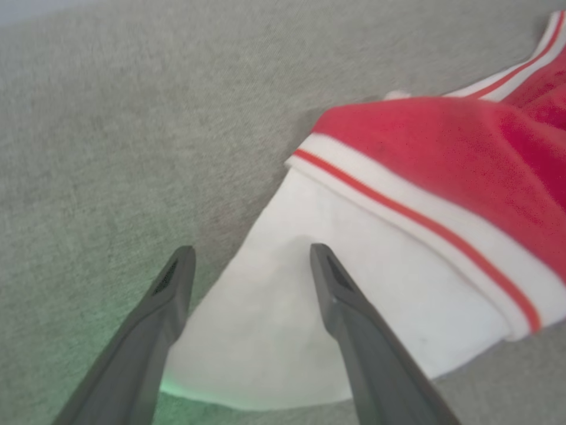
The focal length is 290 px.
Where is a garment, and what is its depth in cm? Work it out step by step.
Pixel: (460, 190)
Endpoints: (358, 104), (467, 360)
Apparent span = √((467 − 358)² + (360 − 104)²) = 278 px
Actual span ≈ 11.3 cm
Depth = focal length × actual span / apparent span = 290 × 11.3 / 278 = 11.8 cm
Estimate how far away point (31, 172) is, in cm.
12.9
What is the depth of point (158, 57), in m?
0.150
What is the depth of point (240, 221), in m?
0.128
